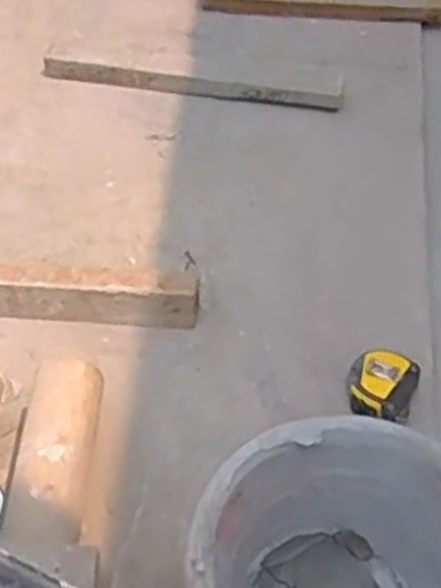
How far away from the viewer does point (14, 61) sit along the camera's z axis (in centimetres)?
139.0

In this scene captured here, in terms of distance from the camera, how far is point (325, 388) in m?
0.99

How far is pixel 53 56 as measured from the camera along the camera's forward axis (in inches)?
53.01

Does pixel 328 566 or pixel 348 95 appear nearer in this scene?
pixel 328 566

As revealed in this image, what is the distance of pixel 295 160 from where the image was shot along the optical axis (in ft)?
4.02

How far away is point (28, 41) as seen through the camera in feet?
4.71

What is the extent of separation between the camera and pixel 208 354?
1.02 meters

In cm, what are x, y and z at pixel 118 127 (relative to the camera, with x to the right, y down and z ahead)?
(-15.0, -24.5, 127.6)

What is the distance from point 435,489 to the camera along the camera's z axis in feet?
2.53

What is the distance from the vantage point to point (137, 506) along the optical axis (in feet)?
3.02

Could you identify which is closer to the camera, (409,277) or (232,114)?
(409,277)

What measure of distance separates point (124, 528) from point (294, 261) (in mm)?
392

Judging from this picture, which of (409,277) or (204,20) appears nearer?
(409,277)

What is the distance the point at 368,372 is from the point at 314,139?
41.0 cm

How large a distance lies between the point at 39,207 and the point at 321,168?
38.9 cm

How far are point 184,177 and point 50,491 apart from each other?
0.55m

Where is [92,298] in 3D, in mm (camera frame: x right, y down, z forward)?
(-152, 4, 1040)

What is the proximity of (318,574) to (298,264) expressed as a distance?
39.2 cm

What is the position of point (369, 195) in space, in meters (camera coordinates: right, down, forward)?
(0.197, -0.132, 1.172)

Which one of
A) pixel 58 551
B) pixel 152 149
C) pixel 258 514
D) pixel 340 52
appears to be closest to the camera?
pixel 58 551

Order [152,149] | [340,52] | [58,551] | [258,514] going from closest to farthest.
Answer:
[58,551] → [258,514] → [152,149] → [340,52]

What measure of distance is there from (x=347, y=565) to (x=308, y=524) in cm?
5.7

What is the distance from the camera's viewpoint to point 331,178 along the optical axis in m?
1.20
